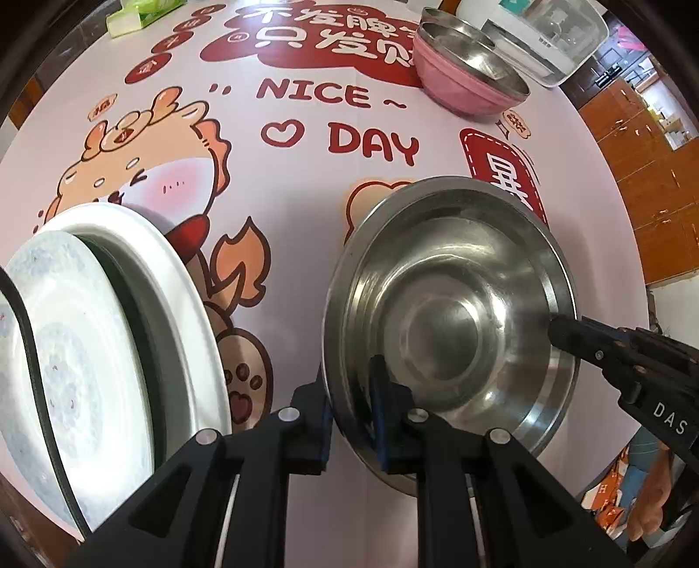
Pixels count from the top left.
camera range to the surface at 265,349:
0.129 metres
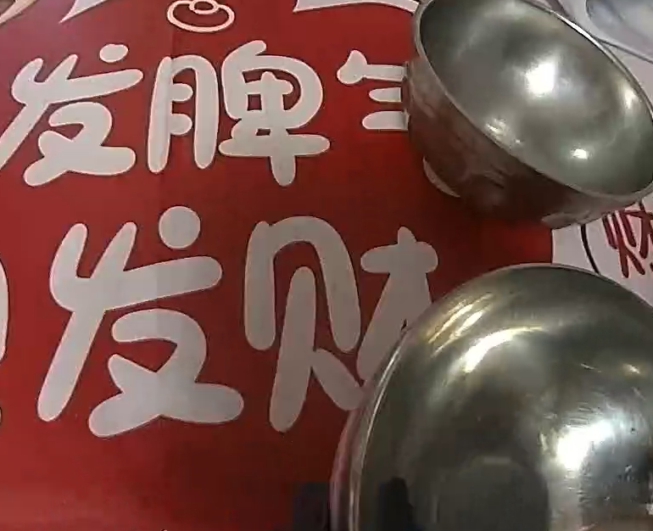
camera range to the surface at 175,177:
0.186 metres
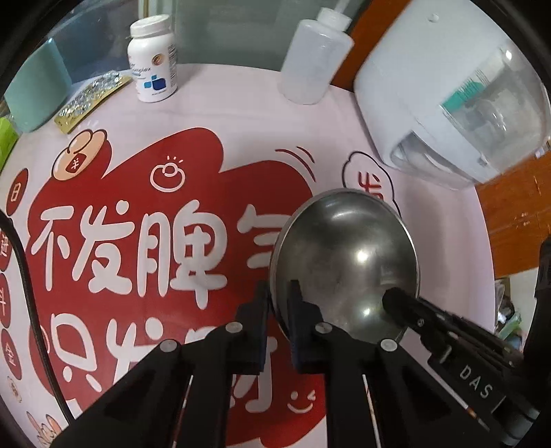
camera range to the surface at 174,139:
0.171 metres
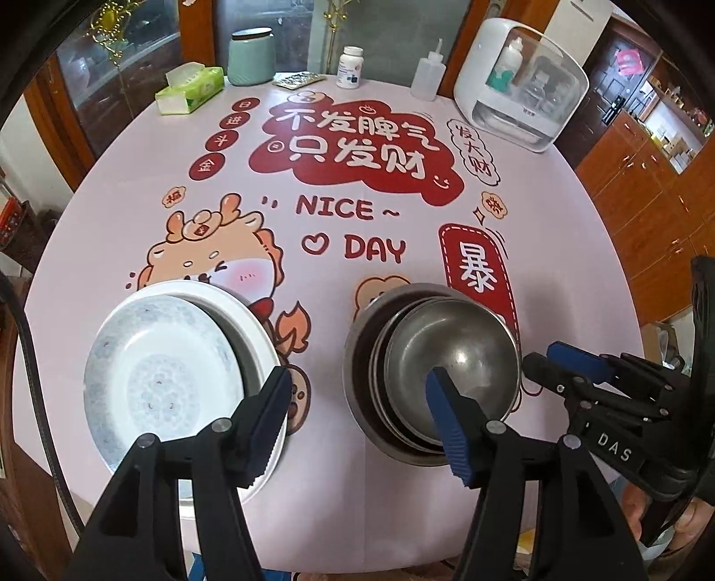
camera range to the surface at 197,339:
0.208 metres
